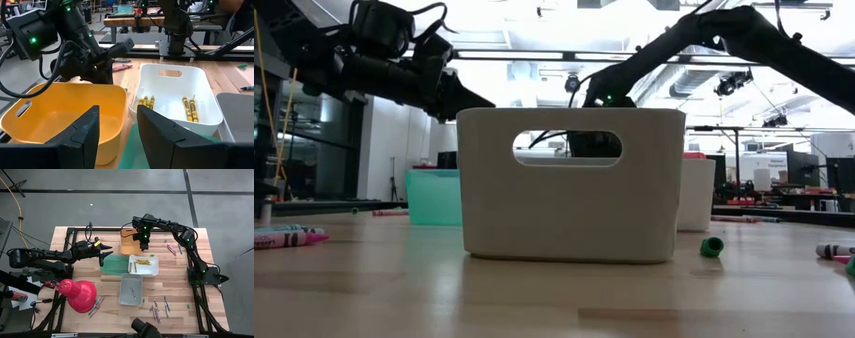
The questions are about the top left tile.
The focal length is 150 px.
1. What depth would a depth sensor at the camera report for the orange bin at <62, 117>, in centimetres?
34.9
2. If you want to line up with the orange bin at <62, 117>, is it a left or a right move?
left
